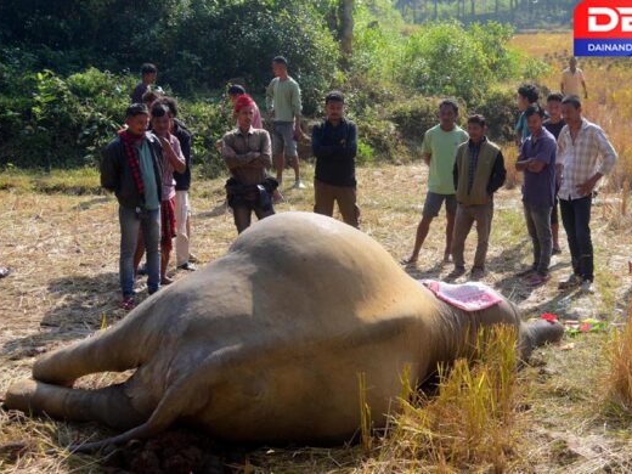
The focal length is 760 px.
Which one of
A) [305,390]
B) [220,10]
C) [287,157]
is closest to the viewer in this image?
[305,390]

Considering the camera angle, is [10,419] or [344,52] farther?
[344,52]

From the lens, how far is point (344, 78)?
58.6 feet

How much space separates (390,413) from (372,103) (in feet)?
46.1

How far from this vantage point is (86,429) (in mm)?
4183

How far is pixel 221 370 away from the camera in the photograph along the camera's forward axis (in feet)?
12.0

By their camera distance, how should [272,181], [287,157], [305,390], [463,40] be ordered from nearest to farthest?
[305,390] < [272,181] < [287,157] < [463,40]

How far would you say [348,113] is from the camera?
54.1 ft

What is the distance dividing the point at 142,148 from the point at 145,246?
0.90 m

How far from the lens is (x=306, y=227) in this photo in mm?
4289

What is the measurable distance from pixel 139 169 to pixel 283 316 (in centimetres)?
295

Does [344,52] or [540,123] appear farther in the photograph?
[344,52]

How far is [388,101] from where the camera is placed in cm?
1781

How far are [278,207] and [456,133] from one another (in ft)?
10.7

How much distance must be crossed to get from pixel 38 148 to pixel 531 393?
11.2 m

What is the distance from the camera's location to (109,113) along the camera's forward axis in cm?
1409

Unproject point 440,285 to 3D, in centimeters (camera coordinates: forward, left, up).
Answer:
(509, -84, -32)

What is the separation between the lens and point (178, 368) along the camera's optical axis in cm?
372

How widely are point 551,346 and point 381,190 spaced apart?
22.8 ft

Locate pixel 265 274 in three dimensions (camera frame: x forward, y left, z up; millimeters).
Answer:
(4052, 271, -199)

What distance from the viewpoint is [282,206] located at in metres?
10.6

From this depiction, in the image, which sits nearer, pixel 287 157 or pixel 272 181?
pixel 272 181

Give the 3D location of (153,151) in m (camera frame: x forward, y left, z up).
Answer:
(6.51, 1.40, 0.74)
